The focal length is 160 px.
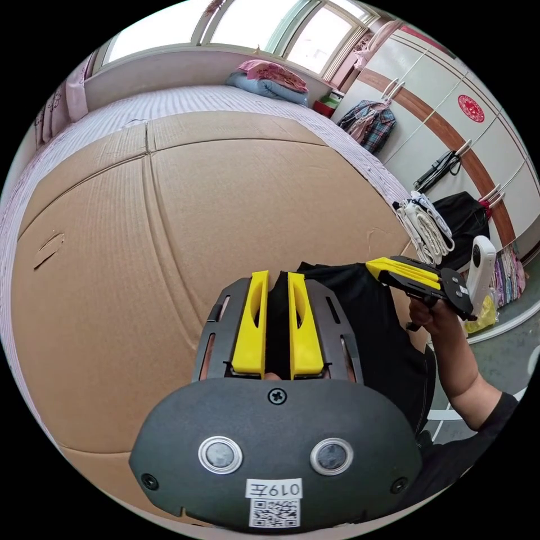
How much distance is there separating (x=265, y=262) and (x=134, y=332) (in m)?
0.222

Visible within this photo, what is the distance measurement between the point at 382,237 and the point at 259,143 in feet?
1.661

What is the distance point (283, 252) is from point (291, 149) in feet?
1.465

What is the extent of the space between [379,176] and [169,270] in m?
1.279

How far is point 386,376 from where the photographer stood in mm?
215

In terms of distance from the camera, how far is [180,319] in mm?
183

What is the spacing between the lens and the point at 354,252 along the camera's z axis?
0.345 meters

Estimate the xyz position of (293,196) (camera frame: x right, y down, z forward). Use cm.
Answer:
(5.3, -18.6, 35.0)

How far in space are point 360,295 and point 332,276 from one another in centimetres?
6.9

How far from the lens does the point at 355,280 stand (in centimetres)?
26.9

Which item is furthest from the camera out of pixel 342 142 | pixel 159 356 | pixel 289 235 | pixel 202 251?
pixel 342 142

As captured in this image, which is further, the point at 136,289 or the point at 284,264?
the point at 284,264

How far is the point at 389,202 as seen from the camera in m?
0.676

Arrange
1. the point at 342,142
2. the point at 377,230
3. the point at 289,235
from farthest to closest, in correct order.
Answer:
the point at 342,142 → the point at 377,230 → the point at 289,235

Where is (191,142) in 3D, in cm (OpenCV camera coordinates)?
(-22.8, -37.3, 32.3)

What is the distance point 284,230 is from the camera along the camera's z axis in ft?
0.973

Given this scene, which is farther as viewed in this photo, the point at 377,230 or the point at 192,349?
the point at 377,230

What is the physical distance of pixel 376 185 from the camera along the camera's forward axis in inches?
27.58

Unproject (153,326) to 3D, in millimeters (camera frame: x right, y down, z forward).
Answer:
(-155, 69, 166)

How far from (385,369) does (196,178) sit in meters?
0.541

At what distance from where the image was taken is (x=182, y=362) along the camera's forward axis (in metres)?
0.163

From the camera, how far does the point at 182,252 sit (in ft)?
0.711

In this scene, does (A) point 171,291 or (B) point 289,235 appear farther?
(B) point 289,235
